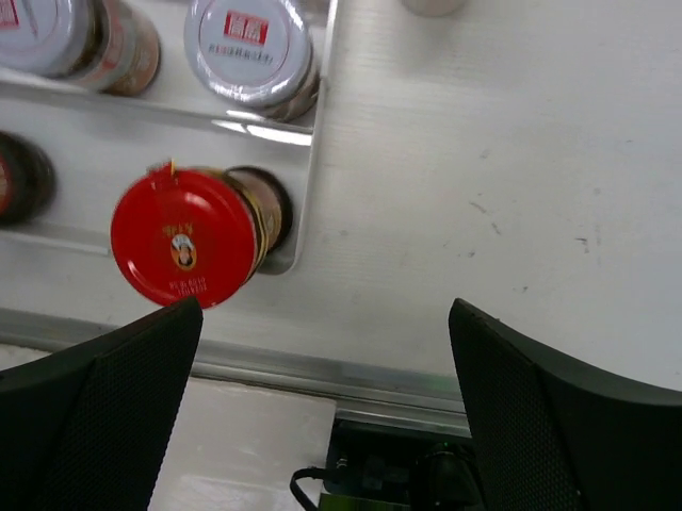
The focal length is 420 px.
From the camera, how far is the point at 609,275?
0.32 meters

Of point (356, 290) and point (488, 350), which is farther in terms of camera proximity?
point (356, 290)

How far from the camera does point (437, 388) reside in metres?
0.35

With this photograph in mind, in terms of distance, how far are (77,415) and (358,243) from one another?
254 millimetres

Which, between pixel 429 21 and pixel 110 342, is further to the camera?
pixel 429 21

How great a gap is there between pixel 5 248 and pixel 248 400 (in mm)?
235

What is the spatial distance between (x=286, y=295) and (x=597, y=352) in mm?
254

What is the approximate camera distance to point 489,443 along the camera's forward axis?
4.29 inches

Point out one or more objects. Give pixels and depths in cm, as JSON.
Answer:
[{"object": "metal rail", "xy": [352, 373], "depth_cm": 34.8}]

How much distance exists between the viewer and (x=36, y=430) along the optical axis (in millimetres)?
70

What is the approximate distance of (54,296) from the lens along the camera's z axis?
0.34 meters

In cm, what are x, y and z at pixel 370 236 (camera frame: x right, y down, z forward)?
(2.2, -1.9, 32.0)

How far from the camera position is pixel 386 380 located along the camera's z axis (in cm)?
34.8

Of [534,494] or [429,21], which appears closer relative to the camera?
[534,494]

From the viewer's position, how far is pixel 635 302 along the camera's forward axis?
321 mm

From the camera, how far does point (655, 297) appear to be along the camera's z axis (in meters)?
0.32

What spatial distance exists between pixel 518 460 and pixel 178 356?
99 millimetres

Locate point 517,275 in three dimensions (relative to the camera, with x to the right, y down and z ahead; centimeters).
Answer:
(13.6, 1.0, 32.1)
